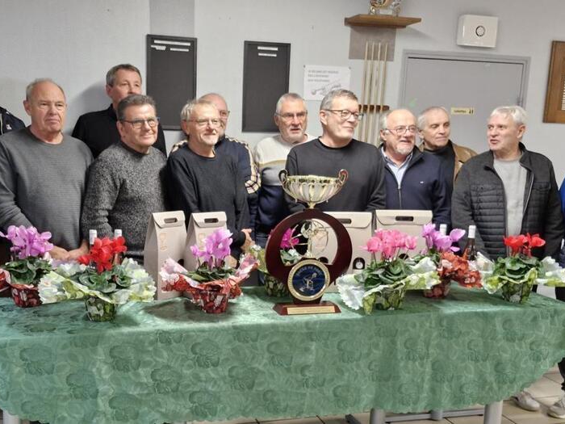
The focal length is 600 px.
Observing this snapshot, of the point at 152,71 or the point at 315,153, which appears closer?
the point at 315,153

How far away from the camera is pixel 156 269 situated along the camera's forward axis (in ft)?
7.00

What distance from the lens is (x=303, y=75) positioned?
13.4ft

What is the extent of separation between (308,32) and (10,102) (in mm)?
1971

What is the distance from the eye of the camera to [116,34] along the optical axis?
3717mm

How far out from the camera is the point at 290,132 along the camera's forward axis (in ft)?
11.2

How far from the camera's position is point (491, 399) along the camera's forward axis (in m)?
2.28

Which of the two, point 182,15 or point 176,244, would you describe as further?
point 182,15

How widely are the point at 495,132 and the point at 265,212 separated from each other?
125 cm

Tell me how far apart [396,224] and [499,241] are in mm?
813

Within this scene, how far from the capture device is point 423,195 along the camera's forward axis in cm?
312

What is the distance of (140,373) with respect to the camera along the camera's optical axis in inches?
74.1

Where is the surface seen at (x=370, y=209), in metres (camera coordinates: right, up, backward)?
(0.42, 0.01, -2.91)

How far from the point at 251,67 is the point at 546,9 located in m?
2.30

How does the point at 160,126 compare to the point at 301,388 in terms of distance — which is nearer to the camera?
the point at 301,388

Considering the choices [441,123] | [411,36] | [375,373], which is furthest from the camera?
[411,36]

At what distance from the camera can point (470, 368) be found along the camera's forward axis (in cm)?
223

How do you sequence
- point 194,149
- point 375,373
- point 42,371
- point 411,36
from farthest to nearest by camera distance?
point 411,36 → point 194,149 → point 375,373 → point 42,371

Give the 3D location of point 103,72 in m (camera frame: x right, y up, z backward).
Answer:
(-1.13, 0.88, -3.73)

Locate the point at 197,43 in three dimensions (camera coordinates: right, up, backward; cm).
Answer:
(-55, 110, -386)

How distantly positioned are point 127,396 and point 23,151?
1288mm

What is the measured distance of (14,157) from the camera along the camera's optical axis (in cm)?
257

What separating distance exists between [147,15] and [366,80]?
1.56 metres
